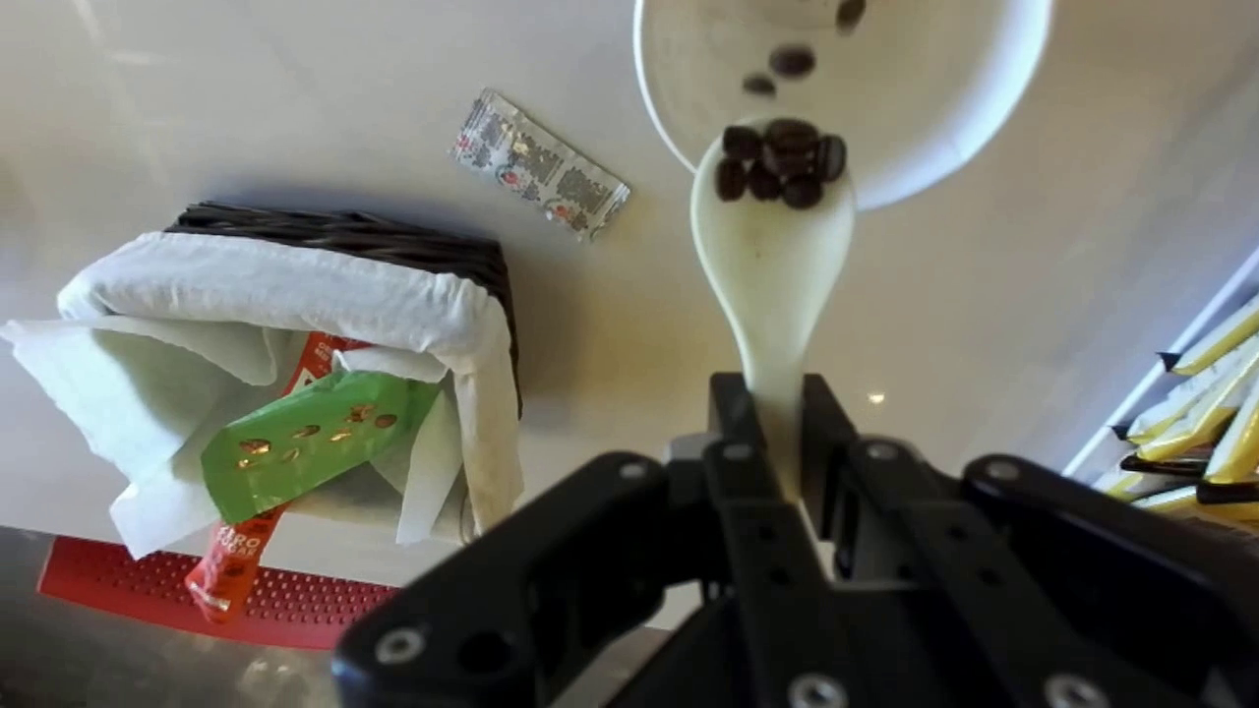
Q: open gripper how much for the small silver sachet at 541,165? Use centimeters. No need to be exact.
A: 3 cm
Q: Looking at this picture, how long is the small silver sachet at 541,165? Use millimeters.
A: 76 mm
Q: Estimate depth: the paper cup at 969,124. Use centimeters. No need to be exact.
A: 17 cm
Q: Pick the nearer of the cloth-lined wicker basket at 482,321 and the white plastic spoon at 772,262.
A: the white plastic spoon
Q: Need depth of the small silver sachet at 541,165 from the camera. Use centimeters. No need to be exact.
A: 31 cm
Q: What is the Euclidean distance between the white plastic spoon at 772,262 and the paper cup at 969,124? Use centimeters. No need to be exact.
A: 7 cm
